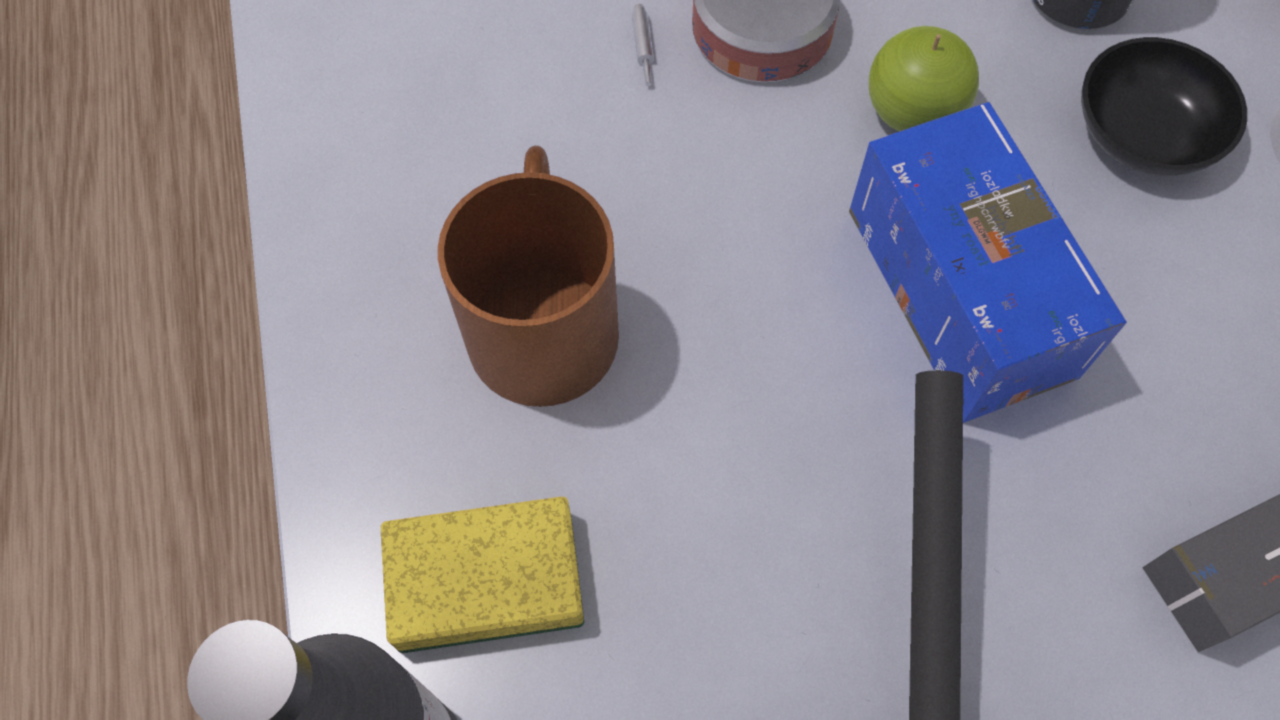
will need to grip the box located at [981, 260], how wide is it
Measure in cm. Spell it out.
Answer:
Nine centimetres.
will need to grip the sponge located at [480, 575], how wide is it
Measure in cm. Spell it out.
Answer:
Six centimetres.
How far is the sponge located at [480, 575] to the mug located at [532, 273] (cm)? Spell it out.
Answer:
Seventeen centimetres.
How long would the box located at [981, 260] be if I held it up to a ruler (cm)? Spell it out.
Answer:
Fifteen centimetres.
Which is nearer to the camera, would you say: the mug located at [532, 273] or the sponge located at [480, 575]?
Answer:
The sponge.
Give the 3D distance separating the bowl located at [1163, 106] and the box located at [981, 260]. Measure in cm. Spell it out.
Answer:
Twenty-one centimetres.
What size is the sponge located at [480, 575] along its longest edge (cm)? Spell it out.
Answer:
Nine centimetres.
